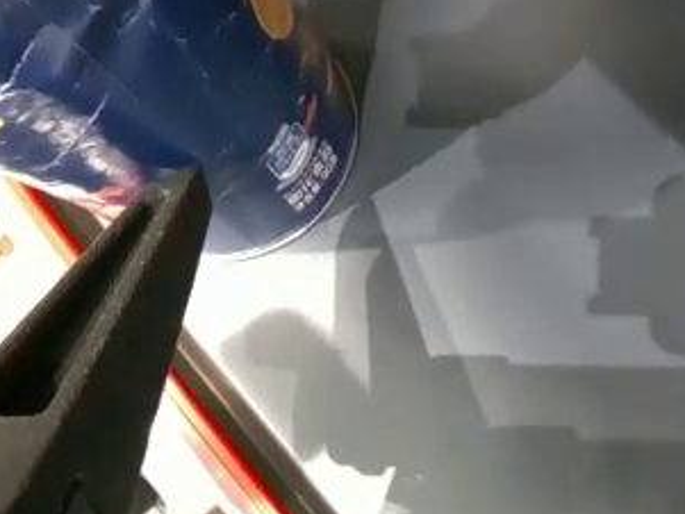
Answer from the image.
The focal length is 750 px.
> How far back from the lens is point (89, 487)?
Approximately 9 cm.
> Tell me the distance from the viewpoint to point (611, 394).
Approximately 17 cm.
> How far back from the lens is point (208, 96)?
Approximately 12 cm.
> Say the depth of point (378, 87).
Approximately 20 cm.
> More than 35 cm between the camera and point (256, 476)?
No.
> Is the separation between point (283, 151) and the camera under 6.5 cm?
No.
